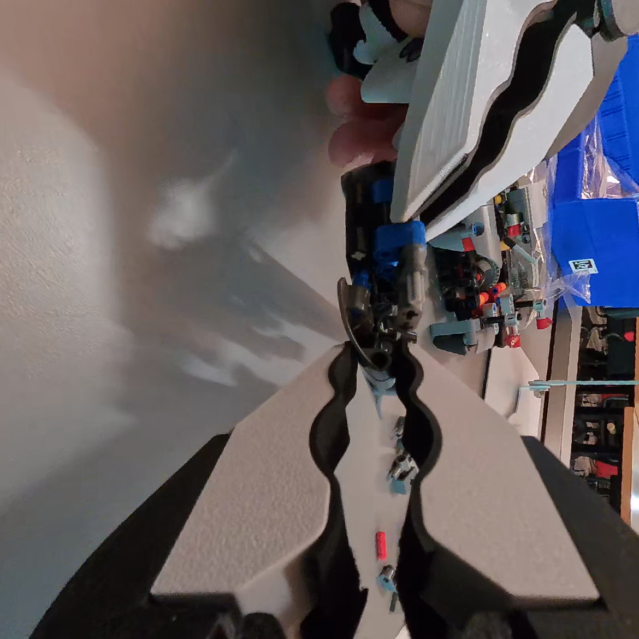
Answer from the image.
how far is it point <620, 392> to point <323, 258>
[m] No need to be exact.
Approx. 3.28 meters
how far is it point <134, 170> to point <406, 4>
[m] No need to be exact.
Approx. 0.10 meters
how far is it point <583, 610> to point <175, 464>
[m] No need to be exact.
Approx. 0.13 meters
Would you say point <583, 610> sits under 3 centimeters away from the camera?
No
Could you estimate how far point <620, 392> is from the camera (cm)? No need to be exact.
Approx. 271 centimeters
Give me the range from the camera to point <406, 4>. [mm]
Approx. 147 millimeters
